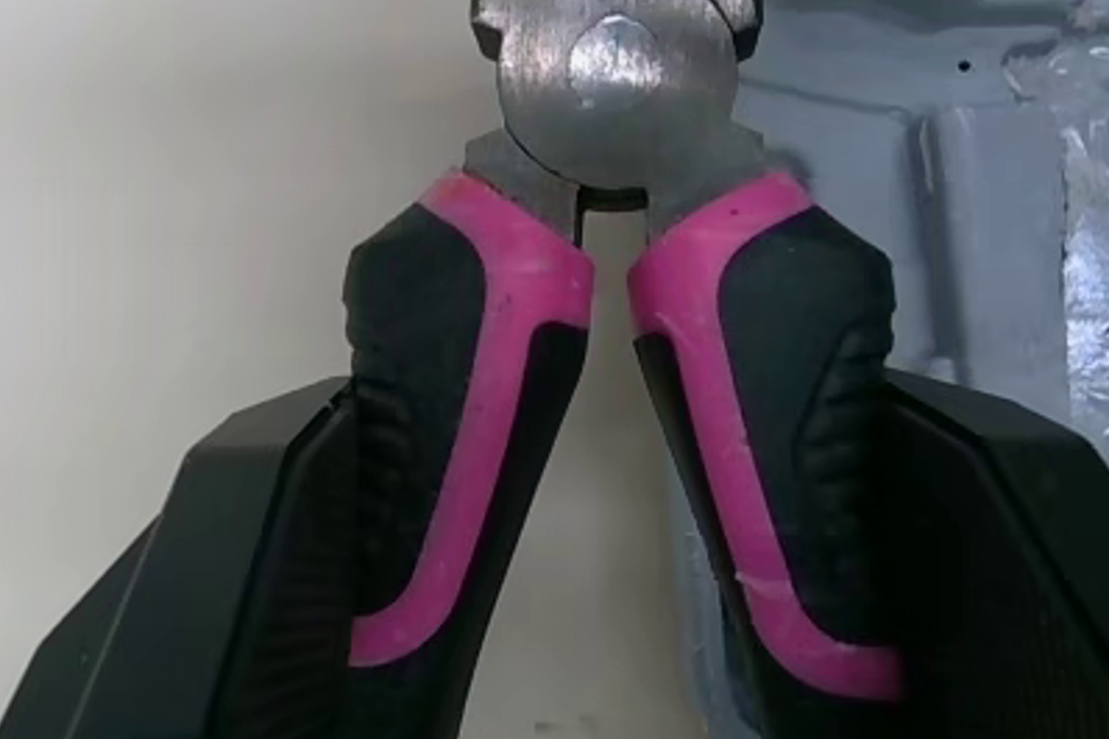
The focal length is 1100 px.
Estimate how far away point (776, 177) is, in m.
0.101
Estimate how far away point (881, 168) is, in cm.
18.0
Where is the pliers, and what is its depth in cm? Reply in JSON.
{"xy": [619, 4], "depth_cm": 10.8}
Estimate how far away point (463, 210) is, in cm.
9.9
